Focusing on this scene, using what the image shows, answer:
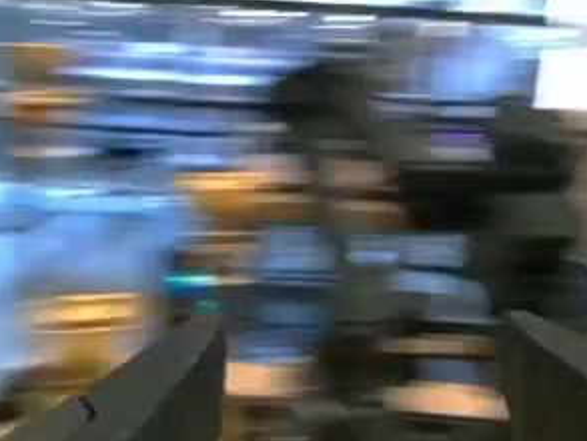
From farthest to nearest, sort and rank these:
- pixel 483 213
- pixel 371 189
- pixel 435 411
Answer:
1. pixel 435 411
2. pixel 371 189
3. pixel 483 213

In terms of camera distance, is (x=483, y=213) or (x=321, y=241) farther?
(x=321, y=241)

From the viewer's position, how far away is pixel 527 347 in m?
0.09

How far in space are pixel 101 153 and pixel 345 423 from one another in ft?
10.74

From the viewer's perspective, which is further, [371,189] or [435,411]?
[435,411]

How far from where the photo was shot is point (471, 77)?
319.3 cm

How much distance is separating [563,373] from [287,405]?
68.0 cm

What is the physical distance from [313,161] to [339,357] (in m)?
0.19

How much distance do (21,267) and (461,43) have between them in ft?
8.78

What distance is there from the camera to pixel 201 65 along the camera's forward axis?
3545 mm

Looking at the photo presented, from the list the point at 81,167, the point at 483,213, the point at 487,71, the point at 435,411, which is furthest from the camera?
the point at 81,167

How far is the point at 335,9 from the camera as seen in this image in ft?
11.00

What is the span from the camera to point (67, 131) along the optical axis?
368.3 centimetres

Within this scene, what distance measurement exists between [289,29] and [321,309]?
2995 mm

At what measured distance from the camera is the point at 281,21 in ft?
11.24

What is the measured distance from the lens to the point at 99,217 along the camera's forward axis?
3730 mm

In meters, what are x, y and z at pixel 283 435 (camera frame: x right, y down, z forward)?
(-0.011, 0.235, 0.703)

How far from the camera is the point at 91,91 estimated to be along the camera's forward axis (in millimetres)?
3631

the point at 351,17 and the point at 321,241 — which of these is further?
the point at 351,17

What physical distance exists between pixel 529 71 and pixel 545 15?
266mm

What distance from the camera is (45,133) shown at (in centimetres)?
368.8

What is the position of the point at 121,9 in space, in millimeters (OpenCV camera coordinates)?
(-926, -1137, 3529)

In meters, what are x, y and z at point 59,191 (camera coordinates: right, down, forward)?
(-1.335, -0.164, 3.728)
